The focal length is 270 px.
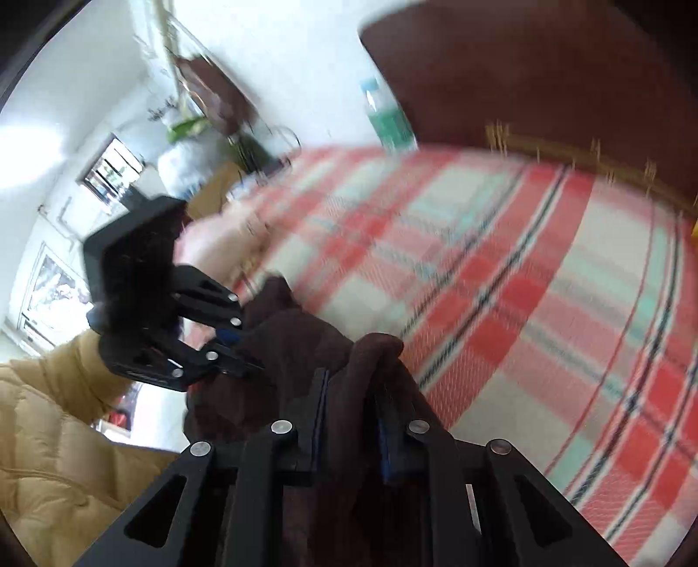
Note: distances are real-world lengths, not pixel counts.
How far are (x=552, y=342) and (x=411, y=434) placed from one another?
0.412ft

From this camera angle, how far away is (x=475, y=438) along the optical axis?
5.08 inches

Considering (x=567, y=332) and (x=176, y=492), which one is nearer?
(x=176, y=492)

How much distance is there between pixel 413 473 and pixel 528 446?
10.2 centimetres

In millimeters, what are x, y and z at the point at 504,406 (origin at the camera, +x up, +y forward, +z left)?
(-62, 130, -90)

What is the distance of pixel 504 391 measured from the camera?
0.444ft

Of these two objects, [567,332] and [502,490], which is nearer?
[502,490]

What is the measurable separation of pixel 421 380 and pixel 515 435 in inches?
2.89

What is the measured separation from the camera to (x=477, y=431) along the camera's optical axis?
131mm

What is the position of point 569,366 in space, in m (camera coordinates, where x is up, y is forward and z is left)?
(-0.039, 0.118, -0.131)

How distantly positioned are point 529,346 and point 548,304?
0.03m

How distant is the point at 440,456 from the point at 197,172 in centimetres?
142.9

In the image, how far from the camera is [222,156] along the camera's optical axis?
1.06 m

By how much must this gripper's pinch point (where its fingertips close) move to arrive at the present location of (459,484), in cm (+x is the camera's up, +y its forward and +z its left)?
(-0.7, -8.1, -2.4)

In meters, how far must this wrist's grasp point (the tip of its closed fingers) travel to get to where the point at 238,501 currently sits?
0.09

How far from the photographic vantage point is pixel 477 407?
13.9 centimetres

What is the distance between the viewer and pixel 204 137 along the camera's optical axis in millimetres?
965

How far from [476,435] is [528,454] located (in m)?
0.04

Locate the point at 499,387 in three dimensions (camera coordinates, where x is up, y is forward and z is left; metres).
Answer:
(-0.052, 0.138, -0.089)

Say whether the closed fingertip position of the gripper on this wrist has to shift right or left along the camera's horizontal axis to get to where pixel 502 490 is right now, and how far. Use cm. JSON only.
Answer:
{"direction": "right", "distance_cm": 3.6}

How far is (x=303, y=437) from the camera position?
0.07m

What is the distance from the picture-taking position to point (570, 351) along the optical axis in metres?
0.12

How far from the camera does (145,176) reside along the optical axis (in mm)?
1664
